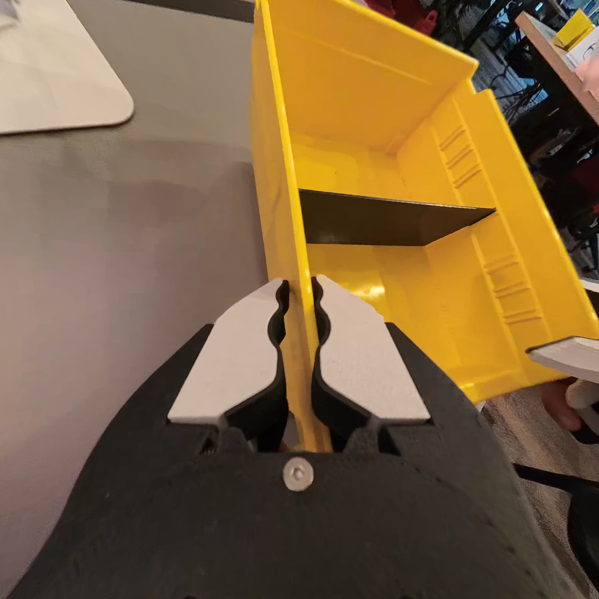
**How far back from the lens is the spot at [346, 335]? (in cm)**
8.8 cm

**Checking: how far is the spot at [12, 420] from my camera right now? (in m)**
0.131 m

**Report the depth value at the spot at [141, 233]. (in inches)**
7.5 in

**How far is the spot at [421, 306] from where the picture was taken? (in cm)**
24.7 cm

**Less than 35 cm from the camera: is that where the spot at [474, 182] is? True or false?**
True

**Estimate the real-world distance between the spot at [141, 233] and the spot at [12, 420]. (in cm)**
13.1 cm

